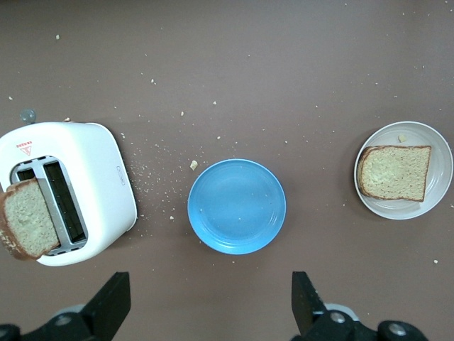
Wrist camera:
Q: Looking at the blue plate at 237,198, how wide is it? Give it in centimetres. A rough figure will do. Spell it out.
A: twenty centimetres
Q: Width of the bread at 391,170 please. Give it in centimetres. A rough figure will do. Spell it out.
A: fourteen centimetres
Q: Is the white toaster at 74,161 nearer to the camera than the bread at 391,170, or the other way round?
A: the white toaster
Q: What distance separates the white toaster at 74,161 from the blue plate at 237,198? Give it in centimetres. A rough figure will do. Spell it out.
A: thirty centimetres
